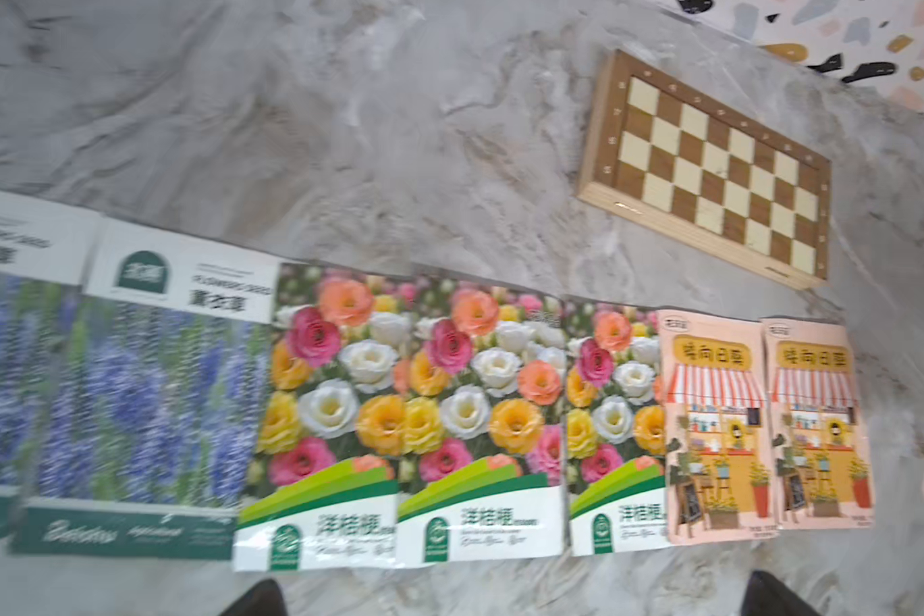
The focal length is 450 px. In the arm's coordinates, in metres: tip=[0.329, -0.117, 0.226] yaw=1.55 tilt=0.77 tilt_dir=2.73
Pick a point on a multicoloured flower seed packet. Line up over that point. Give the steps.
Multicoloured flower seed packet: pixel (343, 427)
Going straight down, the gripper lands at: (402, 506)
Offset right in the picture ≈ -0.038 m
Offset up in the picture ≈ 0.044 m
Picture right, in the arm's axes = (cos(yaw), sin(yaw)) = (cos(1.55), sin(1.55)) = (0.021, 1.000)
Picture up, in the arm's axes = (-sin(yaw), cos(yaw)) = (-1.000, 0.021)
Move = offset right × picture right + offset up × picture up = -0.038 × (0.021, 1.000) + 0.044 × (-1.000, 0.021) = (-0.045, -0.037) m
New position = tip + move = (0.329, -0.117) + (-0.045, -0.037) = (0.284, -0.154) m
Length of the move = √((-0.045)² + (-0.037)²) = 0.058 m
Lined up to begin with (within 0.02 m)? 0.058 ≥ 0.02, so no
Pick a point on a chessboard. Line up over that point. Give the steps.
Chessboard: pixel (684, 165)
Going straight down, the gripper lands at: (402, 506)
Offset right in the picture ≈ 0.212 m
Offset up in the picture ≈ 0.249 m
Picture right, in the arm's axes = (cos(yaw), sin(yaw)) = (cos(1.55), sin(1.55)) = (0.021, 1.000)
Picture up, in the arm's axes = (-sin(yaw), cos(yaw)) = (-1.000, 0.021)
Move = offset right × picture right + offset up × picture up = 0.212 × (0.021, 1.000) + 0.249 × (-1.000, 0.021) = (-0.245, 0.217) m
New position = tip + move = (0.329, -0.117) + (-0.245, 0.217) = (0.084, 0.100) m
Length of the move = √((-0.245)² + 0.217²) = 0.327 m
Lined up to begin with (within 0.02 m)? 0.327 ≥ 0.02, so no
